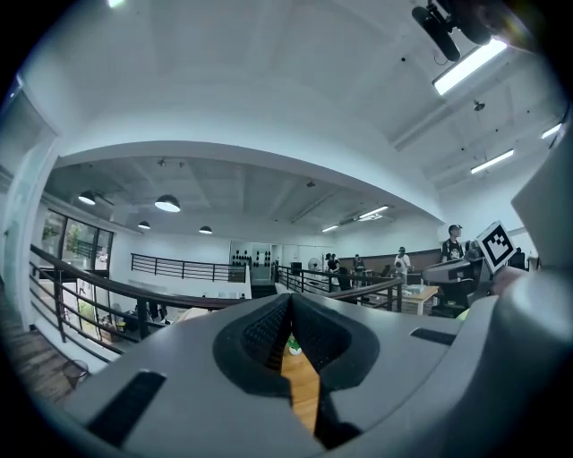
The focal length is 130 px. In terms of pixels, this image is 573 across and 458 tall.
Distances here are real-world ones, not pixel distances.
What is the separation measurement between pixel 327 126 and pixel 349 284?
2705 mm

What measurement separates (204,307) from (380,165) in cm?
252.9

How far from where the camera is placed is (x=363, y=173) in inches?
55.63

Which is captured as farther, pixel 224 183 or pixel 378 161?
pixel 224 183

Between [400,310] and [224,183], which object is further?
[224,183]

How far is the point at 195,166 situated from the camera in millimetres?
2977

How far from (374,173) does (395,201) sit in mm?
662

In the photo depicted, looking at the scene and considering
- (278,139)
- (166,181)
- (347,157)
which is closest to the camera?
(278,139)

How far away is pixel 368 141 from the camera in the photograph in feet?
5.640

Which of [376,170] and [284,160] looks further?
[376,170]

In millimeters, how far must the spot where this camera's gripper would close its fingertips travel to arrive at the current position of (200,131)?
1386

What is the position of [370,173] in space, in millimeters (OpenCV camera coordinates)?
(1027, -682, 1476)

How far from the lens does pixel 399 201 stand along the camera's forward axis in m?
1.743

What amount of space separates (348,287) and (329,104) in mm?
3259

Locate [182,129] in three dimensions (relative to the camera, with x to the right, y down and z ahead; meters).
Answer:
(-0.909, -0.848, 0.832)

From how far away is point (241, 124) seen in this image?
102.8cm

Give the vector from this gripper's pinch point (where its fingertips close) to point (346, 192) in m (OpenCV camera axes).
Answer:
(1.850, -1.168, 3.959)

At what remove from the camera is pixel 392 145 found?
2079 mm

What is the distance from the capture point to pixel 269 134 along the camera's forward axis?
109.8 centimetres

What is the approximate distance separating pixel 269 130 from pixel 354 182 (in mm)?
1065

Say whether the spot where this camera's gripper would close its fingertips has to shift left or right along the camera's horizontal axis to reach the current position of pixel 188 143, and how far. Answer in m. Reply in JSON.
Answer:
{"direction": "left", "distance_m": 0.816}

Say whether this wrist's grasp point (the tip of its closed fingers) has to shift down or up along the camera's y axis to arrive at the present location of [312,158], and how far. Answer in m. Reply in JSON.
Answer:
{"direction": "up", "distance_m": 0.702}

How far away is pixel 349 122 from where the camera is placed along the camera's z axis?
5.501 feet

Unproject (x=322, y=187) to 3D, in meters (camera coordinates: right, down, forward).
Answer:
(1.074, -1.241, 4.016)

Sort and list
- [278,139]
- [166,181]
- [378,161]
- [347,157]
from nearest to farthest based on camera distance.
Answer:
[278,139], [347,157], [378,161], [166,181]

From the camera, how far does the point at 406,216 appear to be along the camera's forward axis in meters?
4.119

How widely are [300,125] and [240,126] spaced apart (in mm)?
652
